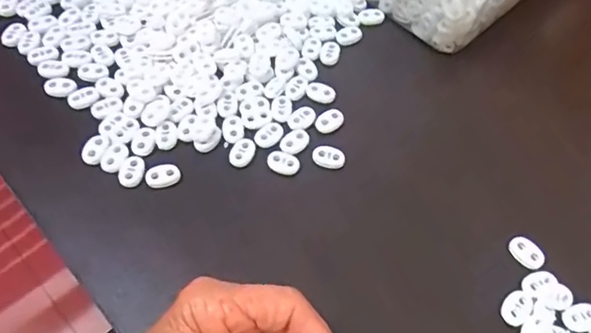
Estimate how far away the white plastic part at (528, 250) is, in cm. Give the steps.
Edge pixels: (510, 240), (542, 265)
Physical span ≈ 2.6 cm
Span in the image = sqrt((542 - 510)^2 + (265 - 240)^2) = 41 px
Focal length ≈ 510 px
Depth = focal length * physical span / span in the image = 510 * 2.6 / 41 = 32.3 cm
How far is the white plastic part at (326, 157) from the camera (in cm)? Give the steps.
Edge pixels: (312, 153), (345, 162)
Physical span ≈ 2.4 cm
Span in the image = sqrt((345 - 312)^2 + (162 - 153)^2) = 34 px
Depth = focal length * physical span / span in the image = 510 * 2.4 / 34 = 36.0 cm
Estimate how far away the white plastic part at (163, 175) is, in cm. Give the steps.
Edge pixels: (144, 179), (181, 173)
Physical span ≈ 2.5 cm
Span in the image = sqrt((181 - 144)^2 + (179 - 173)^2) = 37 px
Depth = focal length * physical span / span in the image = 510 * 2.5 / 37 = 34.5 cm
